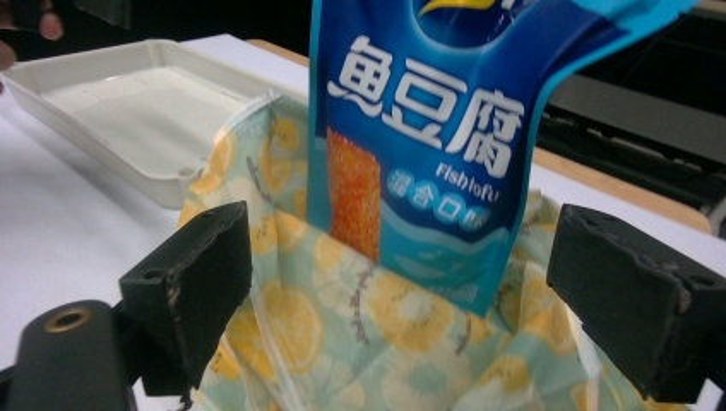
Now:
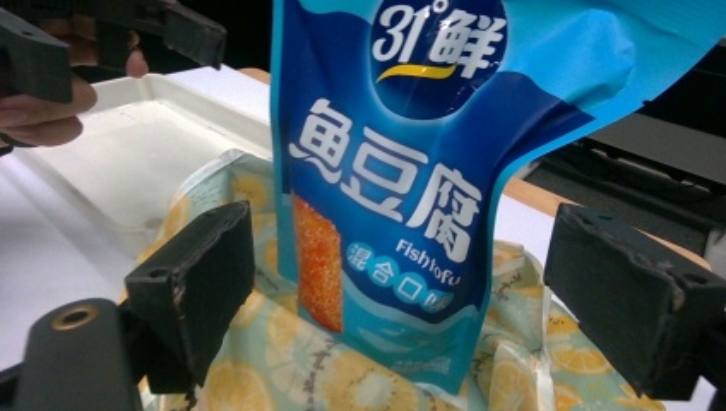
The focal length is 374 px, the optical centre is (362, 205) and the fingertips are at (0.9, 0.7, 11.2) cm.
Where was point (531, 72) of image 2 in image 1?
out of view
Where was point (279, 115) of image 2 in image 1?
[318, 56]
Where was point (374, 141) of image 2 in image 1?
[416, 71]
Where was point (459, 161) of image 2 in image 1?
[500, 82]
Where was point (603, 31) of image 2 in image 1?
out of view
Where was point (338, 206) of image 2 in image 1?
[377, 138]
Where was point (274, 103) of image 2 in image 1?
[314, 45]
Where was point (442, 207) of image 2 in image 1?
[482, 129]
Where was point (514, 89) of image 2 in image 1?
[554, 11]
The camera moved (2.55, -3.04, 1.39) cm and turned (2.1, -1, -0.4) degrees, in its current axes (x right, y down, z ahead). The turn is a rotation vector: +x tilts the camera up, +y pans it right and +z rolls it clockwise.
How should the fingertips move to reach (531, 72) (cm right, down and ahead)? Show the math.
Match in image 1: out of view, so can't triangulate
Estimated depth ≈ 13.8 cm
Right of the camera = (x − centre x) × depth ÷ focal length = (531 − 362) × 13.8 ÷ 374 = 6.2 cm
Down from the camera = (y − centre y) × depth ÷ focal length = (72 − 205) × 13.8 ÷ 374 = -4.9 cm
From the fingertips = (right, down, depth) − fingertips = (6.2, -4.9, 13.8) − (0.9, 0.7, 11.2) = (5.3, -5.6, 2.6) cm
Between the fingers? no
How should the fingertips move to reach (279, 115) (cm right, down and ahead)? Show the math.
Match in image 1: (318, 56)
Lens distortion: small
Corrected for the turn = (318, 56) rotated by (-2.1, 1, 0.4) degrees = (326, 72)
Shift in x = 326 − 279 = 47 px
Pixels from centre = 326 − 362 = -36 px
Depth = (focal length × move right − pixels from centre × move ahead) ÷ shift = (374 × 2.55 − (-36) × 1.39) ÷ 47 = (953.7 − (-50.04)) ÷ 47 = 1003.74 ÷ 47 = 21.4 cm
Right of the camera = (x − centre x) × depth ÷ focal length = (279 − 362) × 21.4 ÷ 374 = -4.7 cm
Down from the camera = (y − centre y) × depth ÷ focal length = (115 − 205) × 21.4 ÷ 374 = -5.1 cm
From the fingertips = (right, down, depth) − fingertips = (-4.7, -5.1, 21.4) − (0.9, 0.7, 11.2) = (-5.6, -5.8, 10.2) cm
Between the fingers? no
